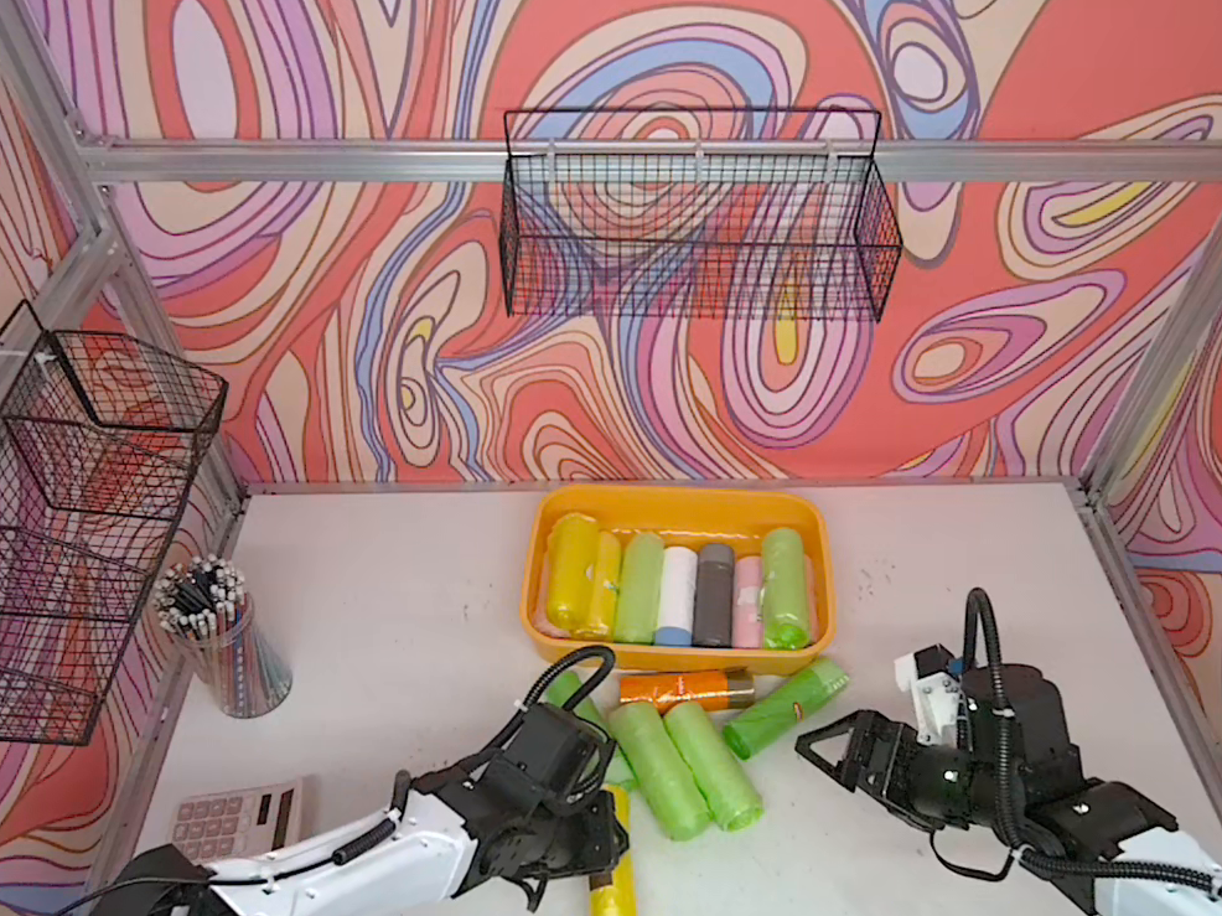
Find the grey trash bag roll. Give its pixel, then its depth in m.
(715, 568), 1.089 m
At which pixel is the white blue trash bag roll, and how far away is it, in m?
(677, 621), 1.029 m
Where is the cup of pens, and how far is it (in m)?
(207, 612), 0.871 m
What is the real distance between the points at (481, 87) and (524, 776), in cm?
65.6
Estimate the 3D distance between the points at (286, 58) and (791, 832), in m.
0.89
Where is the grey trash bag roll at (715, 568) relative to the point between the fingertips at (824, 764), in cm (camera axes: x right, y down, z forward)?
-7.4, -18.0, 26.1
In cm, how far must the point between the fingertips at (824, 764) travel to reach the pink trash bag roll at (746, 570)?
30.4
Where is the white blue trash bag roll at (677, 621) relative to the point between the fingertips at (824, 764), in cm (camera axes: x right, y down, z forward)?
-12.3, -11.9, 20.1
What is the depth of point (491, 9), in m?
0.83
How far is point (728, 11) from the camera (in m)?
0.84
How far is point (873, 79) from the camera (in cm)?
88.1
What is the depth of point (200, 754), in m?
0.98
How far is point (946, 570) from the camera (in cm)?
114.3
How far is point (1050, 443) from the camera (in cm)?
122.4
